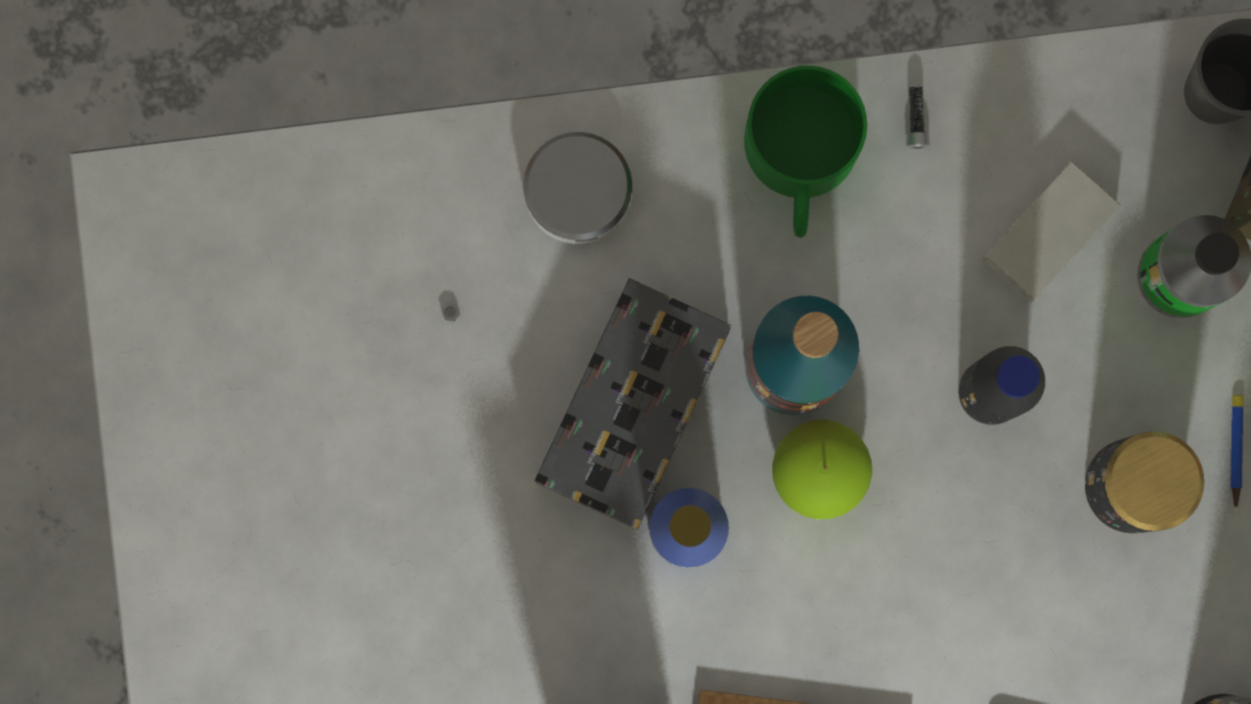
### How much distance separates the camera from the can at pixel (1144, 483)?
approximately 7.1 ft

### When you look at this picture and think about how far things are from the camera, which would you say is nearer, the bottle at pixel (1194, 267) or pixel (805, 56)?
the bottle at pixel (1194, 267)

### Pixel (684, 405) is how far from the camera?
approximately 7.3 ft

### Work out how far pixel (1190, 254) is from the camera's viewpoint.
approximately 7.1 ft

